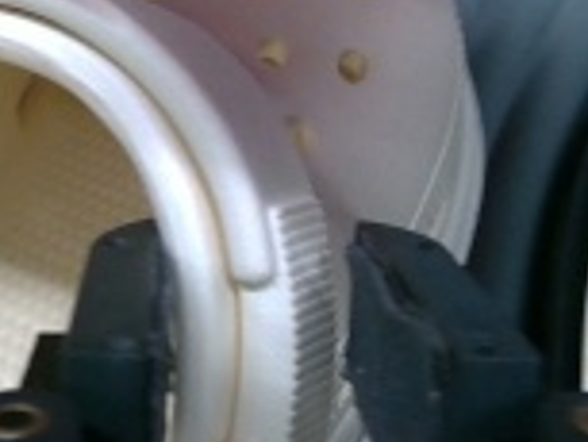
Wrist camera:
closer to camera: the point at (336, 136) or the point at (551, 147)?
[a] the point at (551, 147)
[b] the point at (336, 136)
b
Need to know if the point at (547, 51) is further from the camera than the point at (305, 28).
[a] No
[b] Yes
b
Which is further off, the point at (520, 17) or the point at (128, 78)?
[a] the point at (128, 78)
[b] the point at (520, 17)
b
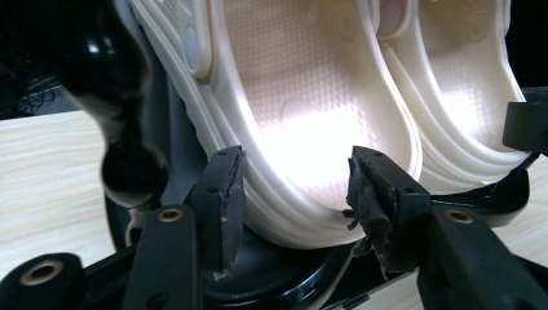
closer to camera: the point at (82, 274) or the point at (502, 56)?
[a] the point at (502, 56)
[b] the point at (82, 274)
b
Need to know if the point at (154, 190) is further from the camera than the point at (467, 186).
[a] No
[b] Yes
a
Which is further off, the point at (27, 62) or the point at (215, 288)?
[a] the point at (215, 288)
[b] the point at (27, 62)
b
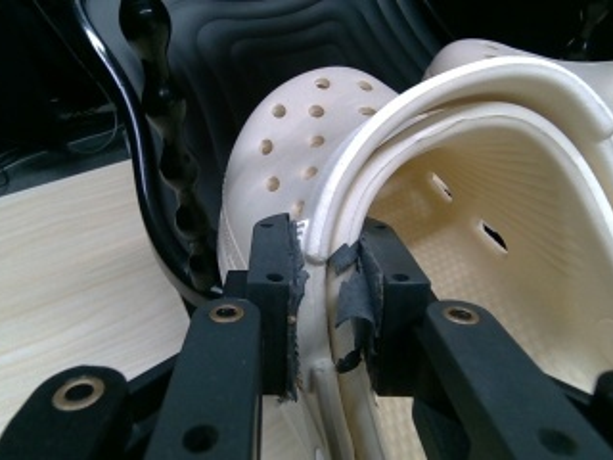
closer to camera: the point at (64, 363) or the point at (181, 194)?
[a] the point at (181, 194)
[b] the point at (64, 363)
a
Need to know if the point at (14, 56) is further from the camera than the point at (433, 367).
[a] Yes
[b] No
a
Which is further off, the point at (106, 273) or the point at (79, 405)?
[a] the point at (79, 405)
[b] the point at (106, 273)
b
